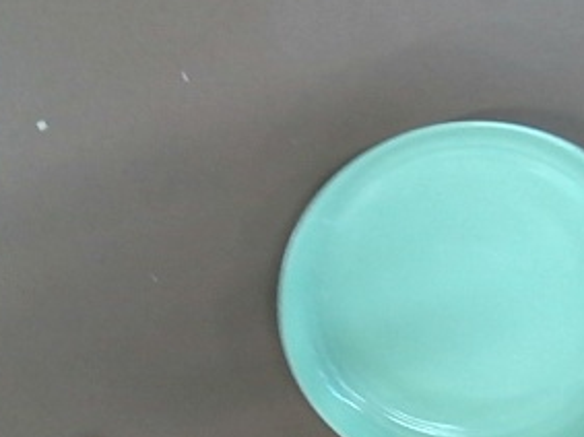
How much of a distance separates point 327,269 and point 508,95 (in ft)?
0.42

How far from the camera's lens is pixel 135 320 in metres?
0.46

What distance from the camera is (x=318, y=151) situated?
16.48 inches

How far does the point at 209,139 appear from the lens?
42.8 cm

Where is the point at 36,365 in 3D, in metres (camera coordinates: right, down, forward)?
(-0.146, 0.086, 0.478)

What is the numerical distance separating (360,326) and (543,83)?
15.9 cm

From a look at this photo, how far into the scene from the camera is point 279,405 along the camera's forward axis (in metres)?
0.46

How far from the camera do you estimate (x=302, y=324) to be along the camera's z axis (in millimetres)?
423

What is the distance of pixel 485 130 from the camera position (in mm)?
379

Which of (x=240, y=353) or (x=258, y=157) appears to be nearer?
(x=258, y=157)

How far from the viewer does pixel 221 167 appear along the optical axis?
1.411 ft

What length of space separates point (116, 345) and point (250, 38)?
0.19 m

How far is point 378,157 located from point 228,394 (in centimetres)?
16.9

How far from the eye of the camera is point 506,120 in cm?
39.8

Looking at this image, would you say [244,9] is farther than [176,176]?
No

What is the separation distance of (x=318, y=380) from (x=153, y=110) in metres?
0.17

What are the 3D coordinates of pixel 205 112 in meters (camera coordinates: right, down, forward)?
(-0.043, -0.053, 0.424)

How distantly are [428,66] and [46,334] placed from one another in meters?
0.26

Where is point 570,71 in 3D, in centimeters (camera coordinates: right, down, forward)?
(13.7, -7.3, 38.6)

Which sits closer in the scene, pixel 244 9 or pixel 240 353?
pixel 244 9

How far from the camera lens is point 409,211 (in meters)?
0.41
